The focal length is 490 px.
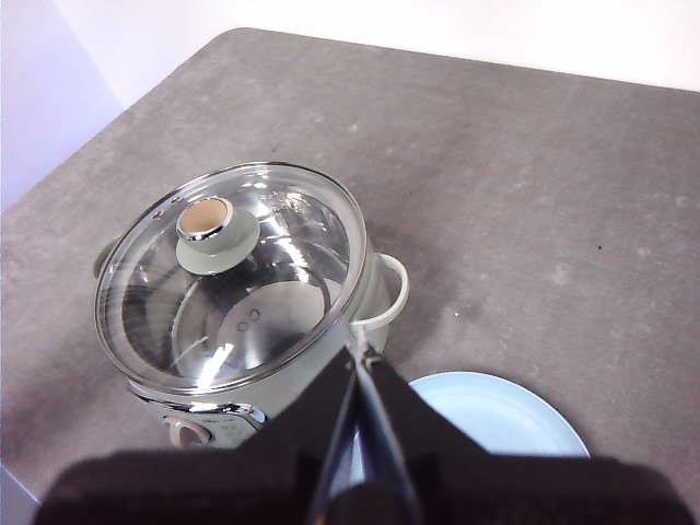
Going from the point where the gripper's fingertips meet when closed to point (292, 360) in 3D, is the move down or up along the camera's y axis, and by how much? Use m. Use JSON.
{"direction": "down", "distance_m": 0.039}

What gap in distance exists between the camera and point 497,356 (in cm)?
43.9

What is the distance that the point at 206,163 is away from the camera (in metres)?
0.684

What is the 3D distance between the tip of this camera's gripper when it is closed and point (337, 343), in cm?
21.8

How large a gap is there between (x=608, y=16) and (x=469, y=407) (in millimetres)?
485

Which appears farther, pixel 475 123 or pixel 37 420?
pixel 475 123

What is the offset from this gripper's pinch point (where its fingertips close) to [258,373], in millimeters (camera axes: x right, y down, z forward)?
(-65, 47, 185)

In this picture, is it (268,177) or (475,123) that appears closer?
(268,177)

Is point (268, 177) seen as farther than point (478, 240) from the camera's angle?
No

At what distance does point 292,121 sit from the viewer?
2.322 feet

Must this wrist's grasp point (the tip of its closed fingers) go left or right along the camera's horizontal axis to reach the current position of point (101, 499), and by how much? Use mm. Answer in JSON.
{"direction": "left", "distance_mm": 27}

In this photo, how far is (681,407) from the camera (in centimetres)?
39.2

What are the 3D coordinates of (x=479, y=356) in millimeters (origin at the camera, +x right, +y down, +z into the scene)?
(108, 86, 442)

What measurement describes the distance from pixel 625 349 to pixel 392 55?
1.860 feet

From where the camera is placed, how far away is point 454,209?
552mm

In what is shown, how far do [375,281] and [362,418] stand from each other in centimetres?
26.0

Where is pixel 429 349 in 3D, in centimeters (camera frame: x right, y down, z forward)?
(6.5, 8.2, 45.3)

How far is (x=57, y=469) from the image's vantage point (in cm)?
45.2

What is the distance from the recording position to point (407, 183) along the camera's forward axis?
588 millimetres

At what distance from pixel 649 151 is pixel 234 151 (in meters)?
0.519

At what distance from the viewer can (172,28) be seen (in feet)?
2.922

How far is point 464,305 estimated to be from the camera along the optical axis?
476 millimetres

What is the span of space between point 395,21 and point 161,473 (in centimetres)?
76.0

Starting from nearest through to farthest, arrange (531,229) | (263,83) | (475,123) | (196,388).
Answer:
(196,388) < (531,229) < (475,123) < (263,83)

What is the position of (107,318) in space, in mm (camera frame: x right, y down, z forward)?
(-189, 44, 374)

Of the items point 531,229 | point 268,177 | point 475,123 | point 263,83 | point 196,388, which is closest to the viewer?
point 196,388

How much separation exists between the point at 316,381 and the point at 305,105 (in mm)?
679
